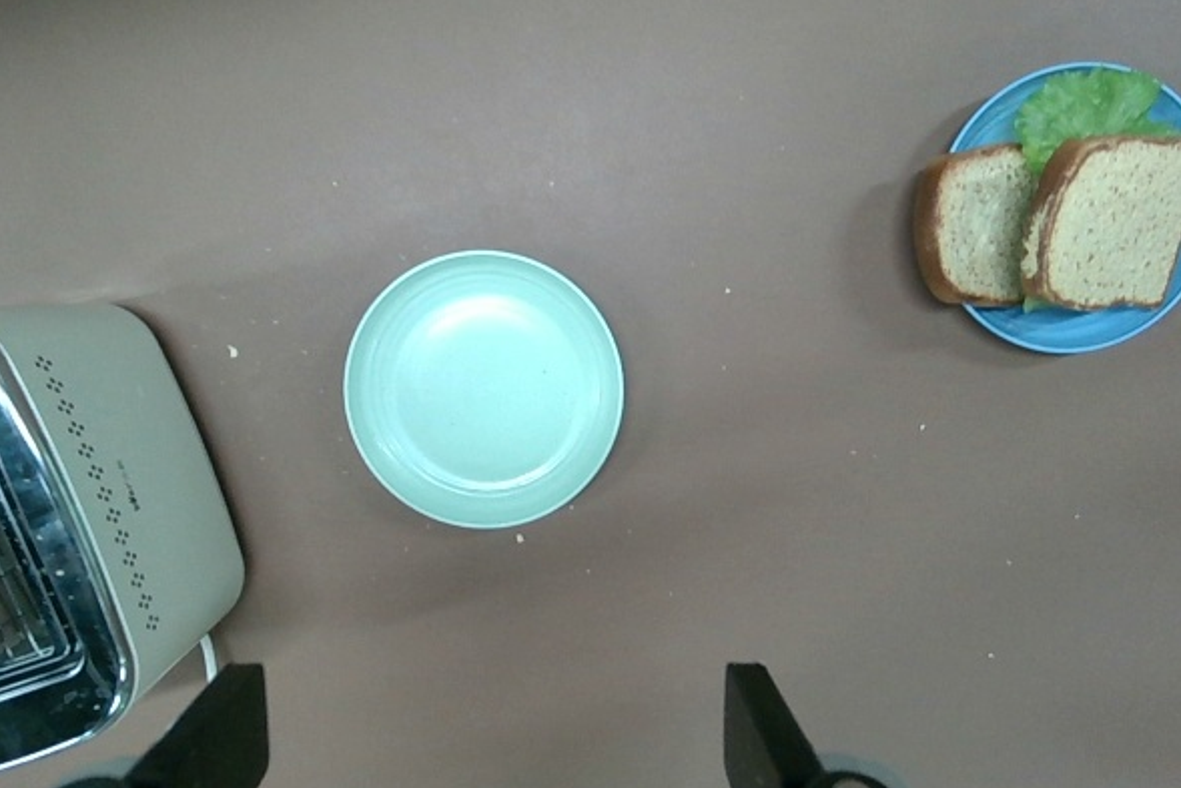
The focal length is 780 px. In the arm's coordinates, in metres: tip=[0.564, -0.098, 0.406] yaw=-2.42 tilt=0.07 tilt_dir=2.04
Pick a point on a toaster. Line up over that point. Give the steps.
Toaster: at (71, 558)
Spot straight below the gripper: (543, 386)
Offset right in the image ≈ -0.243 m
Offset up in the image ≈ -0.060 m
Image right, in the arm's axes = (cos(yaw), sin(yaw)) = (cos(-2.42), sin(-2.42)) = (-0.751, -0.661)
Image up, in the arm's axes = (-sin(yaw), cos(yaw)) = (0.661, -0.751)
Move = offset right · image right + offset up · image up = -0.243 · (-0.751, -0.661) + (-0.060) · (0.661, -0.751) = (0.143, 0.206) m
New position = tip + move = (0.564, -0.098) + (0.143, 0.206) = (0.707, 0.108) m
Length of the move = √(0.143² + 0.206²) = 0.251 m
Lined up before the move (within 0.02 m)? 0.251 ≥ 0.02, so no
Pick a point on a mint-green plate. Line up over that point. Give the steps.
Mint-green plate: at (482, 365)
Spot straight below the gripper: (543, 386)
Offset right in the image ≈ -0.044 m
Offset up in the image ≈ 0.015 m
Image right, in the arm's axes = (cos(yaw), sin(yaw)) = (cos(-2.42), sin(-2.42)) = (-0.751, -0.661)
Image up, in the arm's axes = (-sin(yaw), cos(yaw)) = (0.661, -0.751)
Move = offset right · image right + offset up · image up = -0.044 · (-0.751, -0.661) + 0.015 · (0.661, -0.751) = (0.043, 0.018) m
New position = tip + move = (0.564, -0.098) + (0.043, 0.018) = (0.607, -0.080) m
Length of the move = √(0.043² + 0.018²) = 0.047 m
Lined up before the move (within 0.02 m)? 0.047 ≥ 0.02, so no
